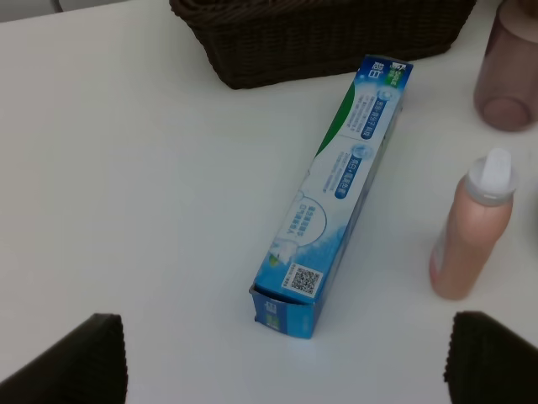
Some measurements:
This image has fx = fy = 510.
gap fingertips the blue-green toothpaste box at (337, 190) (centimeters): 23.6
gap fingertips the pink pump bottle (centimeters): 20.8
